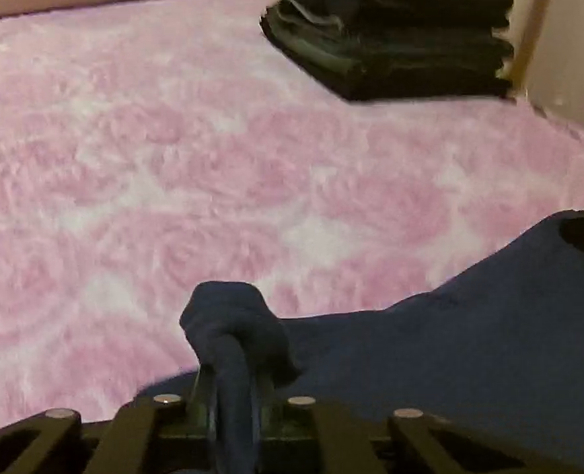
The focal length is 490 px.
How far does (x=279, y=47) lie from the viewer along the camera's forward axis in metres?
0.714

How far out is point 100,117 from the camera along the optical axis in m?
0.446

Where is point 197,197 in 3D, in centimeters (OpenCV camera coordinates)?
(-7.1, -3.1, 37.2)

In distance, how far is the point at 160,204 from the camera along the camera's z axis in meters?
0.354

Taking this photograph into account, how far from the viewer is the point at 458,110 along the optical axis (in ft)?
2.112

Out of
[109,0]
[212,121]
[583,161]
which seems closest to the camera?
[212,121]

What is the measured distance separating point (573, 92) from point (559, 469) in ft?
4.497

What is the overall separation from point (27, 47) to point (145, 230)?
0.455 meters

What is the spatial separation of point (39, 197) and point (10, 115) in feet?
0.517

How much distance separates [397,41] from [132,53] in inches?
13.77

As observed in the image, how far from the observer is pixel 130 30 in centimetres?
69.6

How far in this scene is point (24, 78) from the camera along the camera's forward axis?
495mm

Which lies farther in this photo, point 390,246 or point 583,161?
point 583,161

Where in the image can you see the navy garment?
(510, 338)

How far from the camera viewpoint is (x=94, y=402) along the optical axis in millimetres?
212

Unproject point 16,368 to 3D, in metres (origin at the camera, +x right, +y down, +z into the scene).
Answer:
(-0.137, 0.066, 0.214)

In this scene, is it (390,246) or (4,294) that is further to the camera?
(390,246)

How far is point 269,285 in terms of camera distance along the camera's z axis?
309 mm
